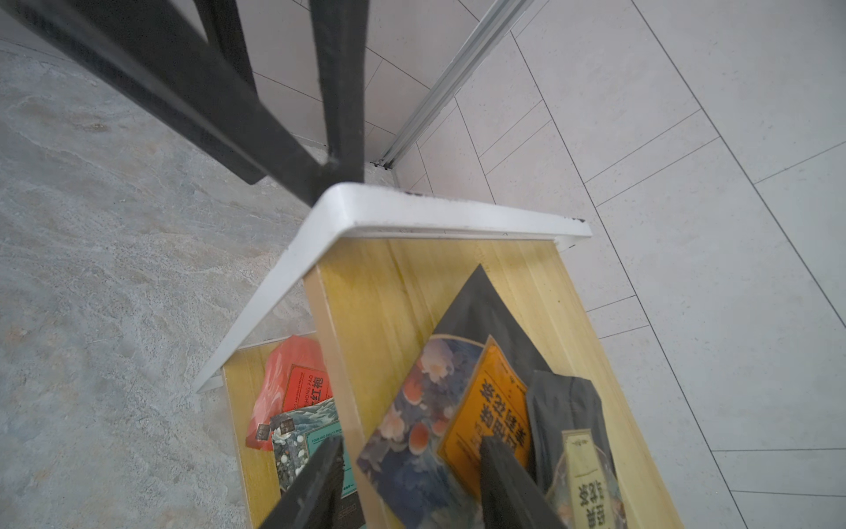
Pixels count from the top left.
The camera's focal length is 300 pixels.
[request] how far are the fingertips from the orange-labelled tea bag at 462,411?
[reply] 0.020 meters in a straight line.
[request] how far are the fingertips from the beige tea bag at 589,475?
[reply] 0.081 meters in a straight line.
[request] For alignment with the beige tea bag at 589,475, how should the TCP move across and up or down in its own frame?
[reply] You'd move 0.073 meters to the right and 0.032 meters down.
